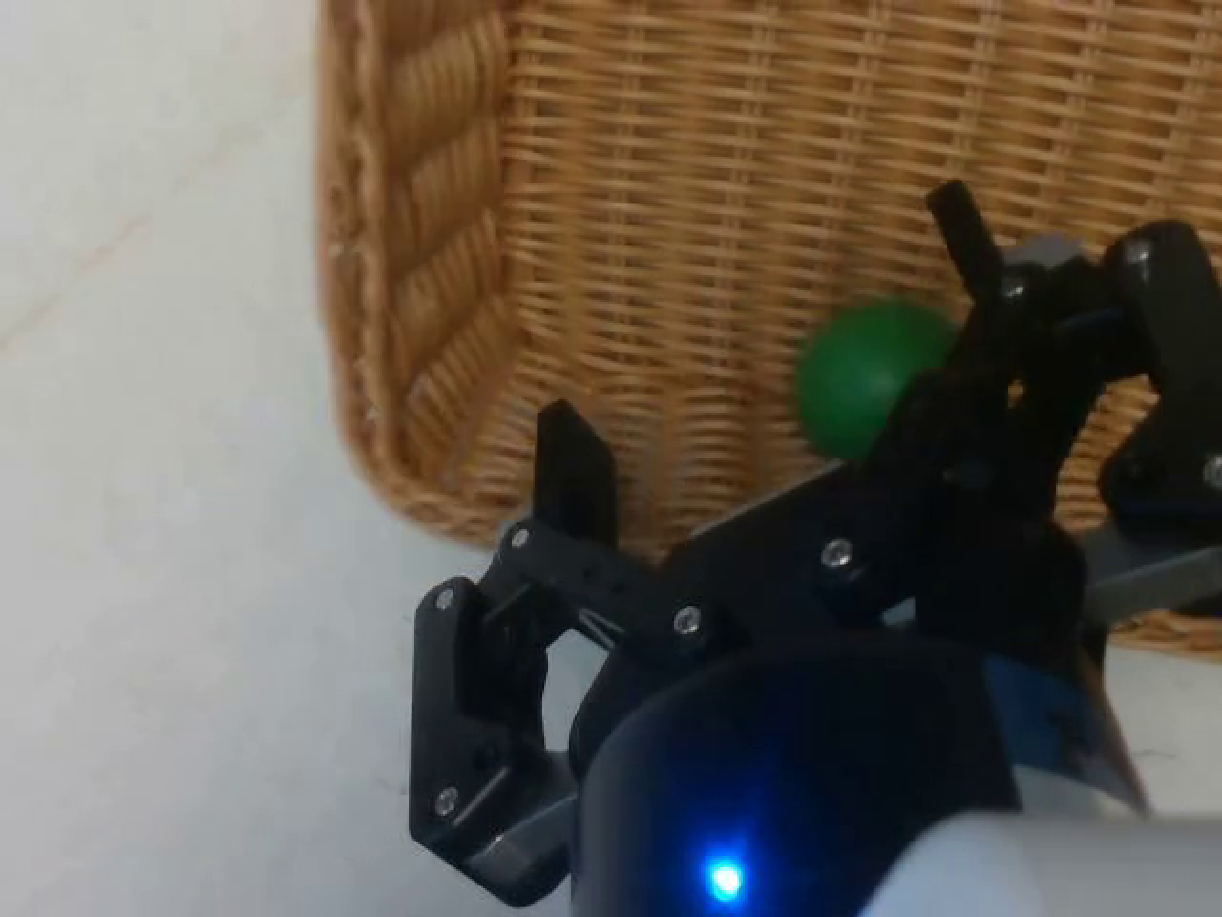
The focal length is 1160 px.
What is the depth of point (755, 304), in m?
0.301
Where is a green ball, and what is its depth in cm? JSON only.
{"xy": [863, 358], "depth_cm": 27.9}
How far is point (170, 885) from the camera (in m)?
0.422
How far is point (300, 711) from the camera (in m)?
0.385
